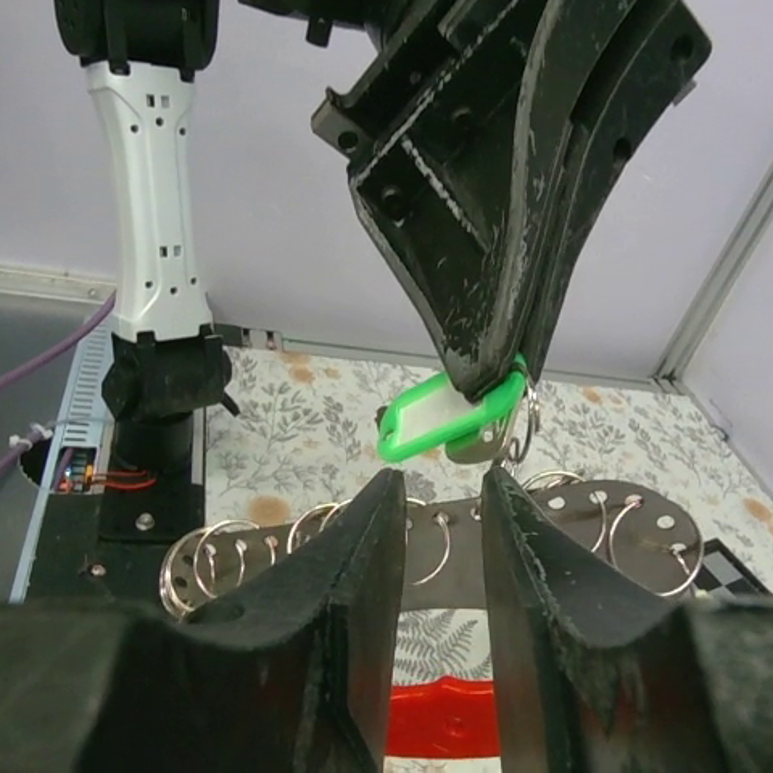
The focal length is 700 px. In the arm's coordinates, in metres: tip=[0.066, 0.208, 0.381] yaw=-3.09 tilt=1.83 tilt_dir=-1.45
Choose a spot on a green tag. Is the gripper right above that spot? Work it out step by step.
Green tag: pixel (450, 413)
Spot straight below the gripper: below the picture
Error right in the picture ≈ 0.001 m
Error up in the picture ≈ 0.026 m
Picture right, in the arm's axes = (cos(yaw), sin(yaw)) = (cos(-3.09), sin(-3.09)) = (-0.999, -0.052)
Picture up, in the arm's axes = (-sin(yaw), cos(yaw)) = (0.052, -0.999)
Move = error right × picture right + error up × picture up = 0.001 × (-0.999, -0.052) + 0.026 × (0.052, -0.999) = (0.000, -0.026) m
Target = tip + move = (0.066, 0.208) + (0.000, -0.026) = (0.066, 0.182) m
Distance to move = √(0.000² + (-0.026)²) = 0.026 m
Lined up (within 0.02 m)? 0.026 ≥ 0.02, so no
